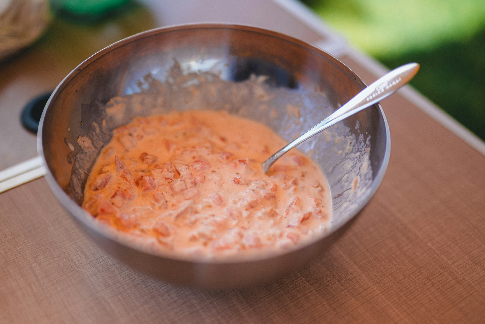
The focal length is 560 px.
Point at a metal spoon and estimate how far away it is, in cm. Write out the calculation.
Position in the image: (354, 105)
Edges: (262, 165), (418, 64)
Apparent size = √((418 − 262)² + (165 − 64)²) = 186 px
Actual size ≈ 12.1 cm
Distance from the camera = focal length × actual size ÷ apparent size = 560 × 12.1 ÷ 186 = 36.4 cm
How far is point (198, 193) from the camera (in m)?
0.379
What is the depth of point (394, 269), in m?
0.374
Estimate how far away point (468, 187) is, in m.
0.426
